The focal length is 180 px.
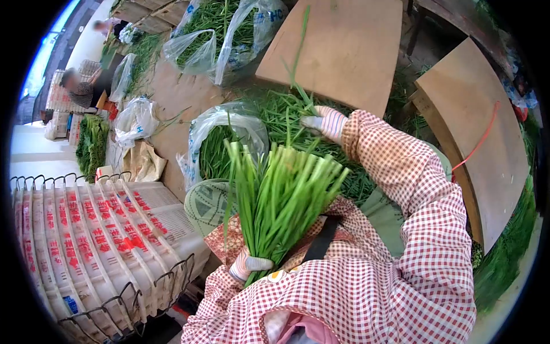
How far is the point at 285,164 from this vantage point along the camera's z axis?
0.988ft

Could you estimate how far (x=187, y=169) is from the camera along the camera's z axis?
804 mm

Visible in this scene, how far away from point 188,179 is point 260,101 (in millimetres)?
520

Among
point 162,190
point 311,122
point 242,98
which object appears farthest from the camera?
point 162,190

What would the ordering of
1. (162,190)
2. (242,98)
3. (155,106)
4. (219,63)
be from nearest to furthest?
(219,63) → (242,98) → (162,190) → (155,106)

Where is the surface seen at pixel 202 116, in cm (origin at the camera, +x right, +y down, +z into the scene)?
(-38.5, -28.1, 79.3)

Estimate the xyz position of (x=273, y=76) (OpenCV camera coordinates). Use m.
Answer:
(-0.015, -0.252, 0.412)

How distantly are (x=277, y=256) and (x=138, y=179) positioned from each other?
1206mm

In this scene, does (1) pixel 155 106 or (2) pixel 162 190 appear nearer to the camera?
(2) pixel 162 190

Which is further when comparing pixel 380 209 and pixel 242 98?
pixel 242 98

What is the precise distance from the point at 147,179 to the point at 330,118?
123.2 centimetres

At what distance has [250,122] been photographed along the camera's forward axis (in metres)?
0.658

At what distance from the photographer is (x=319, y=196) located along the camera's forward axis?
0.290 meters

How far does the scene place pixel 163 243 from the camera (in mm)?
594

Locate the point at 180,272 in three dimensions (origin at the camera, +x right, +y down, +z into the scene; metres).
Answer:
(-0.424, 0.422, 0.576)

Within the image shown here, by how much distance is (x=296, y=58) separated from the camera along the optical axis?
394mm

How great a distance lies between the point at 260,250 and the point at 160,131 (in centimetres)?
121.8

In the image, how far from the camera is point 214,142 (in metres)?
0.783

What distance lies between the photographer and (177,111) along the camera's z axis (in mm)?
1000

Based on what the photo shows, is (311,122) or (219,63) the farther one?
(219,63)

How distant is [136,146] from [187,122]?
0.632 metres

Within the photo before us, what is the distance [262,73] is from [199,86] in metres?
0.754

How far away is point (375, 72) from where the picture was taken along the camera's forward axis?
13.63 inches
